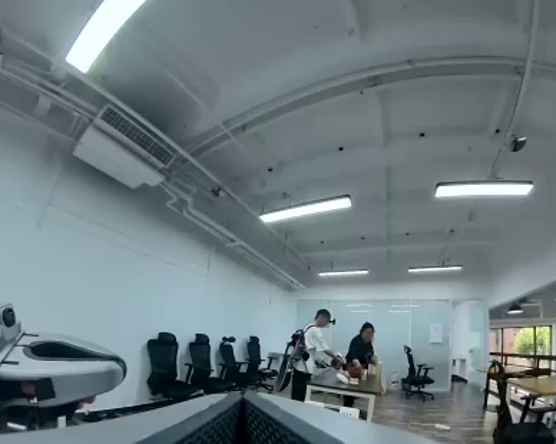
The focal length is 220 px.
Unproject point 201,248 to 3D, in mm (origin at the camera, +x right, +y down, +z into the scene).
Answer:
(-1262, 406, 3426)

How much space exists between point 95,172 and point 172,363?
2.632m

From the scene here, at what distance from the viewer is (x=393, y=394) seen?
3.606 m

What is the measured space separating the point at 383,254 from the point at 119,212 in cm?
594.6

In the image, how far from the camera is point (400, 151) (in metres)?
2.805

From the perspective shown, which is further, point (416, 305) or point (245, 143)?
point (416, 305)

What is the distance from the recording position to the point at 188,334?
2719 mm

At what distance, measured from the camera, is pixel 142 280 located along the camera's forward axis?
2.367 metres

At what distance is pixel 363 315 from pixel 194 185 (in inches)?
198.88

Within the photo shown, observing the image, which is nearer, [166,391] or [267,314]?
[166,391]

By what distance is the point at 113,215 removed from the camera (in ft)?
7.397

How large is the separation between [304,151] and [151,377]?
3.491 m

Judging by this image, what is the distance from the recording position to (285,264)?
565.3 cm

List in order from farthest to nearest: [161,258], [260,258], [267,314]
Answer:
[267,314], [260,258], [161,258]

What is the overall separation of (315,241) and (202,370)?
399.2 cm

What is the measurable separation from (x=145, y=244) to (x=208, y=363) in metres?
1.991

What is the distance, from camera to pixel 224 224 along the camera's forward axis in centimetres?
384.3

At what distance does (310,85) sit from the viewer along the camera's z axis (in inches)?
76.19

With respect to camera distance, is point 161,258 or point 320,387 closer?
point 320,387

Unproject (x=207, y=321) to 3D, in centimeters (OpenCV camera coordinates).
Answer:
(-114.7, 159.1, 312.1)

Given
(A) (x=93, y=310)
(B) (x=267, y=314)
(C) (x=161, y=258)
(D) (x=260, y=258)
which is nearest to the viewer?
(A) (x=93, y=310)

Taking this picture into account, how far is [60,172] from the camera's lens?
69.81 inches

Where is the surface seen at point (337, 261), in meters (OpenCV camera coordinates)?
(1.714, 1.075, 6.116)
